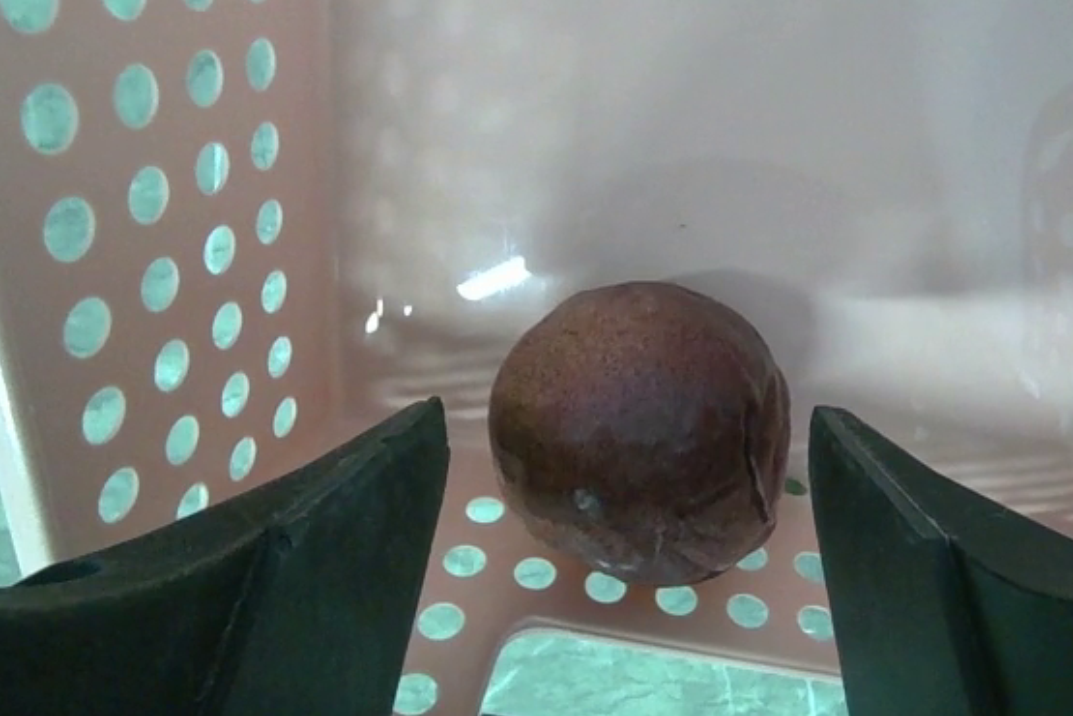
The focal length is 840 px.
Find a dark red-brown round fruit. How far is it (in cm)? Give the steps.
Pixel: (637, 417)
Edge pixels: (639, 283), (639, 583)
Size in the image = 583 − 283 = 300 px
True size ≈ 5.5 cm
Depth = focal length × true size ÷ size in the image = 840 × 5.5 ÷ 300 = 15.4 cm
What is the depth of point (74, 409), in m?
0.118
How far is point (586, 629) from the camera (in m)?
0.163
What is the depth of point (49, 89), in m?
0.104
